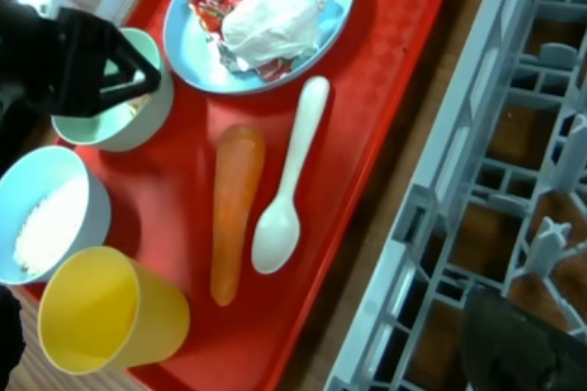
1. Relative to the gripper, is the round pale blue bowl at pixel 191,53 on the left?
yes
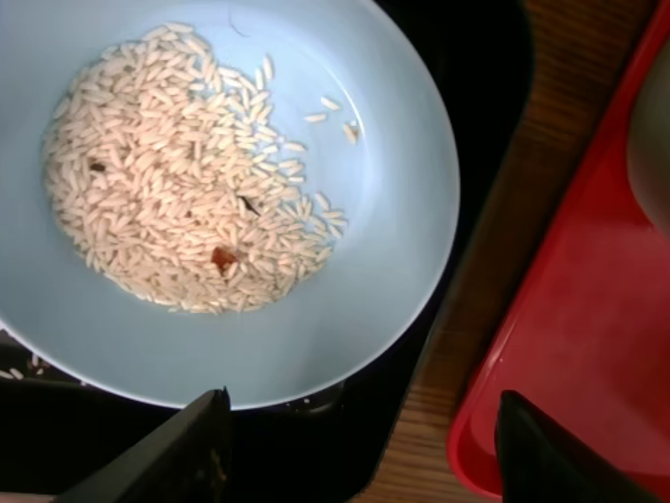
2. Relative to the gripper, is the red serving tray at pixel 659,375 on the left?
no
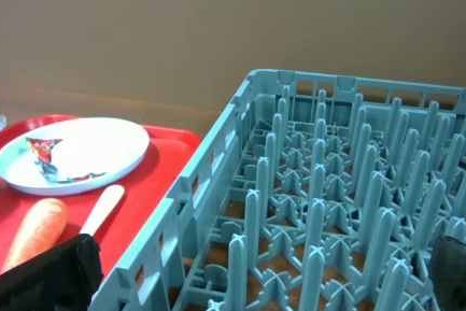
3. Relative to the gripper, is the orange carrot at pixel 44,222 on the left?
yes
